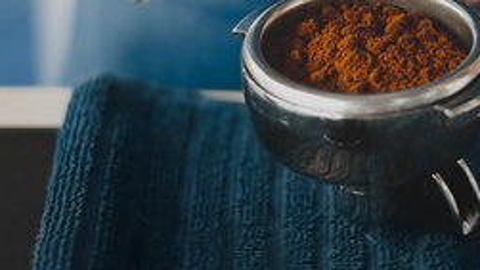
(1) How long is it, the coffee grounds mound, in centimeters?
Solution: 5.9 cm
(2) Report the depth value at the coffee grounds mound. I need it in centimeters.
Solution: 34.0 cm
